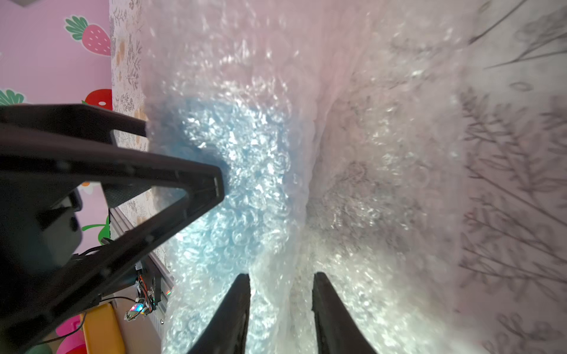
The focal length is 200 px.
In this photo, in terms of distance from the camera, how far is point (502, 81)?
3.12 inches

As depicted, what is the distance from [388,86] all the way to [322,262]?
0.357ft

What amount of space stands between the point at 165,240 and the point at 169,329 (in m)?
0.081

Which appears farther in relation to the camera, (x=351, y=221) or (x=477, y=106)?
(x=351, y=221)

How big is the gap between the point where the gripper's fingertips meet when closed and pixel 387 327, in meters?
0.070

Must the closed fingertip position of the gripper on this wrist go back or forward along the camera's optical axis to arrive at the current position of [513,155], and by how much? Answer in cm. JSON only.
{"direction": "back", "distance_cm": 1.7}

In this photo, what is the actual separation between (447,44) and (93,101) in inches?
29.59

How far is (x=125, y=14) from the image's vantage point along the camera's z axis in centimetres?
40.1

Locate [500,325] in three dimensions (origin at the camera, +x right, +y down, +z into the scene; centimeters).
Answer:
(9.3, 6.0, 8.3)

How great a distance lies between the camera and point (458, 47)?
0.284 ft

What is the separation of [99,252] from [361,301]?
0.133 metres

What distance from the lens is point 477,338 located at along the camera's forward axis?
88 mm

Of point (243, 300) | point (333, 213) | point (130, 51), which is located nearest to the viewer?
point (243, 300)

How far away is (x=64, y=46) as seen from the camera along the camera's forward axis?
1.595ft

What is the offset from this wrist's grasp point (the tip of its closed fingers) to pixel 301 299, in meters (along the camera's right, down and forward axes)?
(0.015, 0.039, 0.056)

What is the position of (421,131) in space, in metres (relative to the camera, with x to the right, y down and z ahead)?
(0.069, -0.019, 0.097)

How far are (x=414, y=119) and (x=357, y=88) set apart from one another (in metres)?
0.035

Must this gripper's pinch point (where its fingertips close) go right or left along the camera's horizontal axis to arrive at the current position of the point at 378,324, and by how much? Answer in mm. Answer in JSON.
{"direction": "right", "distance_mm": 57}

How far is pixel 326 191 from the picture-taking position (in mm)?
132

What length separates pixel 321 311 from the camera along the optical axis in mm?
78

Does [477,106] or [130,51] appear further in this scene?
[130,51]

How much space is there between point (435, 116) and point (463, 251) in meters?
0.059

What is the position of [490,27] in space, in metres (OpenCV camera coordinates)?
(0.085, -0.055, 0.080)

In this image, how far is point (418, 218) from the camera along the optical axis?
0.100m

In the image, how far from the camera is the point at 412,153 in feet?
0.328

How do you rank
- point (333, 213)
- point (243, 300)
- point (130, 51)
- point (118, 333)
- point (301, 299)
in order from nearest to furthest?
point (243, 300)
point (333, 213)
point (301, 299)
point (130, 51)
point (118, 333)

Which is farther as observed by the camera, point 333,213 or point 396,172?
point 333,213
